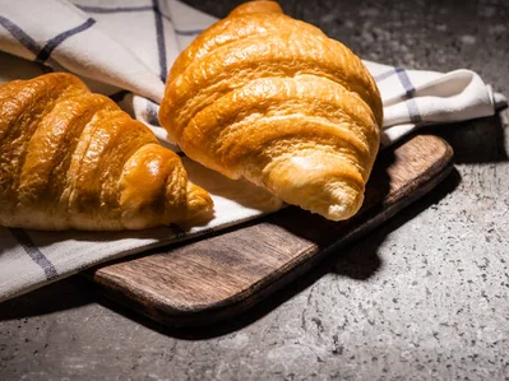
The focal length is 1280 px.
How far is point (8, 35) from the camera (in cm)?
63.1
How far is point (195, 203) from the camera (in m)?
0.552
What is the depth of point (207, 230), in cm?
55.5
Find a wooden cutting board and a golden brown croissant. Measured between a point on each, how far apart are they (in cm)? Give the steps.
Wooden cutting board: pixel (264, 247), depth ≈ 54.7 cm
Golden brown croissant: pixel (277, 110), depth ≈ 55.9 cm
Gap in the image plane ≈ 5.9 cm
Depth gap = 55.9 - 54.7 = 1.2 cm
Straight-line distance = √(gap in the image plane² + depth gap²) = √(5.9² + 1.2²) = 6.0 cm
